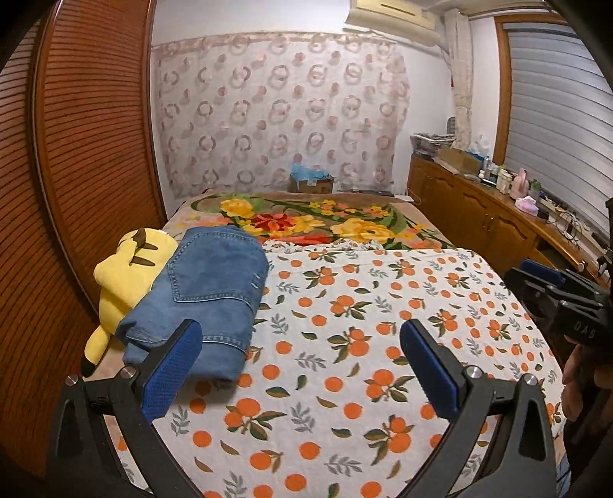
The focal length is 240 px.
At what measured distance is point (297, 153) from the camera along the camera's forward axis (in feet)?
6.369

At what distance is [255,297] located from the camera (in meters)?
0.323

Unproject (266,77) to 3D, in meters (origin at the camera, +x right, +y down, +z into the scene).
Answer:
(-0.272, -1.465, 1.524)

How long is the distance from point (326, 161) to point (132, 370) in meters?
2.149

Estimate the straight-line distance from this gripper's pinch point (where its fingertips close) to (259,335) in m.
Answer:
0.190

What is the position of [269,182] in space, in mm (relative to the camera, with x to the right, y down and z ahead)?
(-271, -660, 2052)

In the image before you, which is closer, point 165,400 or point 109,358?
point 165,400

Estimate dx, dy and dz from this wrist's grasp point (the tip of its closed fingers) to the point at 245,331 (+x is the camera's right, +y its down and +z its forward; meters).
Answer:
(-0.063, 0.051, 0.130)

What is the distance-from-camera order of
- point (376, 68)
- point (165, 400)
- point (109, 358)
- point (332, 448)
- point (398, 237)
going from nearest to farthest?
point (165, 400) → point (332, 448) → point (109, 358) → point (398, 237) → point (376, 68)

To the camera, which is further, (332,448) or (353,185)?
(353,185)

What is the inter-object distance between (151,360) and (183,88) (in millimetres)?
2207

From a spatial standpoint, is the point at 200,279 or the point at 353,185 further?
the point at 353,185

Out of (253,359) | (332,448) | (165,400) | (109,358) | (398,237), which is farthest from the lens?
(398,237)

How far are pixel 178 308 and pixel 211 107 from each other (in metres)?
1.965

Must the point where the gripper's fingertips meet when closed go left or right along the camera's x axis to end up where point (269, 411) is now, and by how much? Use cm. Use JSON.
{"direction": "left", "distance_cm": 3.1}

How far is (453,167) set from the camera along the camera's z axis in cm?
147.2

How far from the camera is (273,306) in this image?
34.4cm

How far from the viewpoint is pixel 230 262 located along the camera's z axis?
1.186ft

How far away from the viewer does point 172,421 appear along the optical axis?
0.187 m

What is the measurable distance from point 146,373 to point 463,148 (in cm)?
233.0

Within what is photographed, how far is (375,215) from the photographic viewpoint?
50.38 inches

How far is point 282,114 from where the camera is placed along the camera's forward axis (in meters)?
1.732

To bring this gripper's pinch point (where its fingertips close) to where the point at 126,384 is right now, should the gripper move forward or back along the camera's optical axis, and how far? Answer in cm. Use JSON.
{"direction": "back", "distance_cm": 7.4}

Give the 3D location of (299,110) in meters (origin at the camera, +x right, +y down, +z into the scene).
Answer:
(0.004, -1.228, 1.728)

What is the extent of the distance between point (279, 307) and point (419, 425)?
251 millimetres

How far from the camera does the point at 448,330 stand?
299 millimetres

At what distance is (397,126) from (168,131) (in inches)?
81.08
